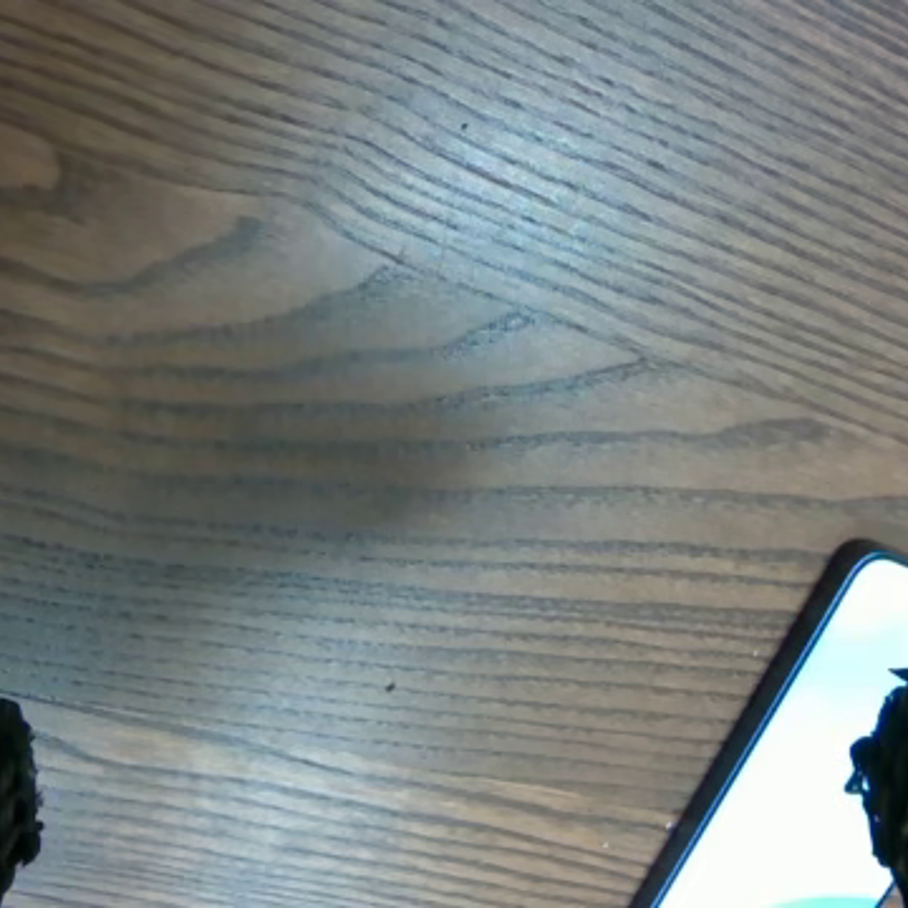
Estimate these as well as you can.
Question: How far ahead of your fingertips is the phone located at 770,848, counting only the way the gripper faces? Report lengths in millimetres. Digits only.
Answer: 95

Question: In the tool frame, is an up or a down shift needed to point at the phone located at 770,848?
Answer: down

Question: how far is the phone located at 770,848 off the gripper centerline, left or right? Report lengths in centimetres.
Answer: 10.1 right

